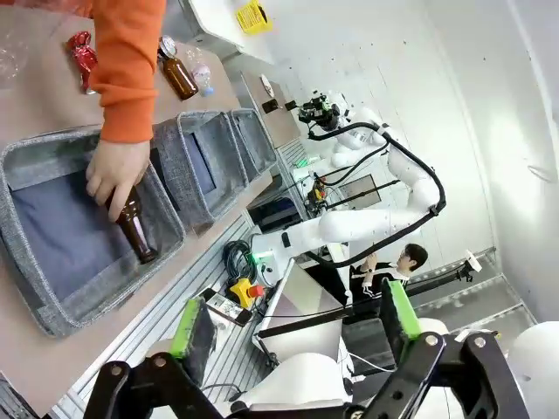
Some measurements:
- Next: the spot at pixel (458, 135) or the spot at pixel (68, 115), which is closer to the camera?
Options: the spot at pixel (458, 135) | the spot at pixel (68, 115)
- the spot at pixel (68, 115)
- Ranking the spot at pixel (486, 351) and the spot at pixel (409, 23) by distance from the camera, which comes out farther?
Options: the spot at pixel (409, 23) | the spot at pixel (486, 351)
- the spot at pixel (409, 23)
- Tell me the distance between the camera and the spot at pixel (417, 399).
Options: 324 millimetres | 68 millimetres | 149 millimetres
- 68 millimetres
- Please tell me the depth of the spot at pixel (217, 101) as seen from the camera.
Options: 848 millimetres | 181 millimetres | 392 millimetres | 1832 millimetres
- 848 millimetres
